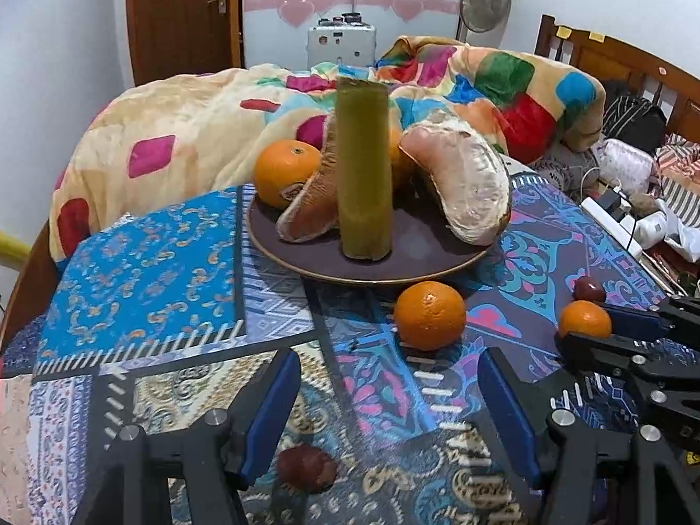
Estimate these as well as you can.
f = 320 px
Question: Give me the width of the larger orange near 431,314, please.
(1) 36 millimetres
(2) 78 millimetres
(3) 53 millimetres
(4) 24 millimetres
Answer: (1)

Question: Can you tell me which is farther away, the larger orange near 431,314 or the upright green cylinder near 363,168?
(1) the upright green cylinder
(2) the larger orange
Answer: (1)

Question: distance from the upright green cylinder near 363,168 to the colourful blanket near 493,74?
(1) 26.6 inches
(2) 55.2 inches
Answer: (1)

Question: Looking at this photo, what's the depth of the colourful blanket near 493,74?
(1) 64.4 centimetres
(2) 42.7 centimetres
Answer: (1)

